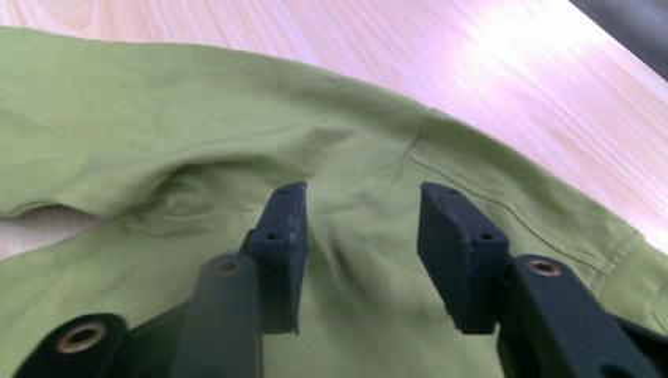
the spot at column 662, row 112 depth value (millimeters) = 224
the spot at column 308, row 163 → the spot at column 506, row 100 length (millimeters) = 138
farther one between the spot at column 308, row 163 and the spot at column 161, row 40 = spot at column 161, row 40
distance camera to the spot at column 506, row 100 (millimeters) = 217
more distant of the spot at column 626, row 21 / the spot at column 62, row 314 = spot at column 626, row 21
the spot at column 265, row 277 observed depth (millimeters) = 77
